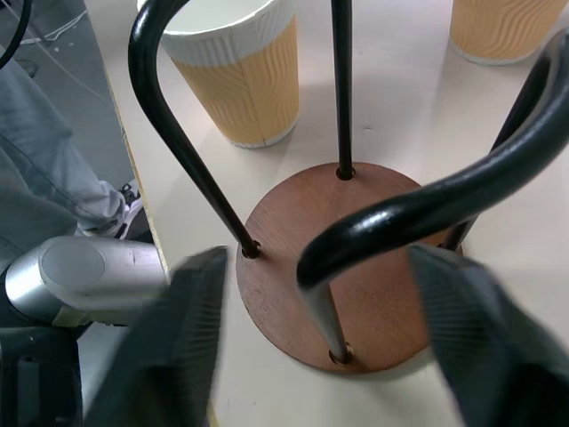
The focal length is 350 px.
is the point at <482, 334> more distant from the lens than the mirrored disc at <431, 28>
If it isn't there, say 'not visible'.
not visible
